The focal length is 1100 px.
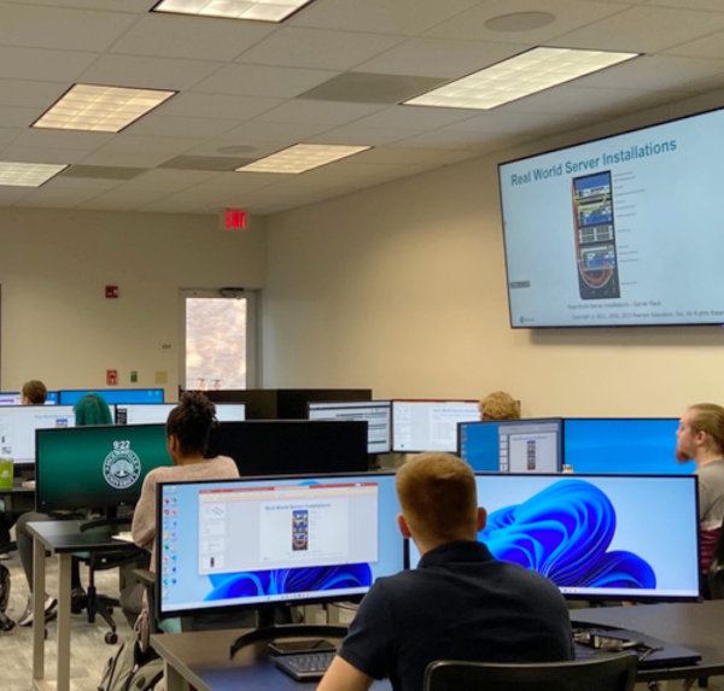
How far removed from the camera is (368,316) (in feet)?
29.7

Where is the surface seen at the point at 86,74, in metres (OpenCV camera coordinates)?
(-1.28, -1.26, 5.11)

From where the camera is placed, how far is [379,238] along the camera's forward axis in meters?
8.81

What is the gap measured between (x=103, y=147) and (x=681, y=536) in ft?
16.9

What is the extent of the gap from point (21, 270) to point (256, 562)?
25.8 ft

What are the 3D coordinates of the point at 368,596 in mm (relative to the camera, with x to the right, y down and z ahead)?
(12, 440, 1938)

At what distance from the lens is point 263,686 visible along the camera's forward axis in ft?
7.59

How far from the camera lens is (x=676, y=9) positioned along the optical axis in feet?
13.8

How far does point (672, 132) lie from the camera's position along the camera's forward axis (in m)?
5.50

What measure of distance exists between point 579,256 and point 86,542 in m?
3.35

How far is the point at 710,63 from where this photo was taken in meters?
5.05

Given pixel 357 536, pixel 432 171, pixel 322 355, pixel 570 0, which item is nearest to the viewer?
pixel 357 536

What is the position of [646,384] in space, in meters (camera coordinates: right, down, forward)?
(1.56, 0.21, 6.07)

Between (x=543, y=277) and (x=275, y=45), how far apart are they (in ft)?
8.52

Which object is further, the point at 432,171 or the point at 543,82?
the point at 432,171

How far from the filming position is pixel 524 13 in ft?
13.9

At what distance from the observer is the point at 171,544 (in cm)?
264

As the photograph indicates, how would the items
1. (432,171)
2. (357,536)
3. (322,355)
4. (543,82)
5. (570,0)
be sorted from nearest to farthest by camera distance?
(357,536) → (570,0) → (543,82) → (432,171) → (322,355)

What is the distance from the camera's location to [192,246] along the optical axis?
417 inches

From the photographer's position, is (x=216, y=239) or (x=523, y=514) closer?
(x=523, y=514)

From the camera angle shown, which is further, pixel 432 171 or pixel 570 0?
pixel 432 171

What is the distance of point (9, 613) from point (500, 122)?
3765 millimetres

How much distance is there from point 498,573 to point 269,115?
4.49 metres
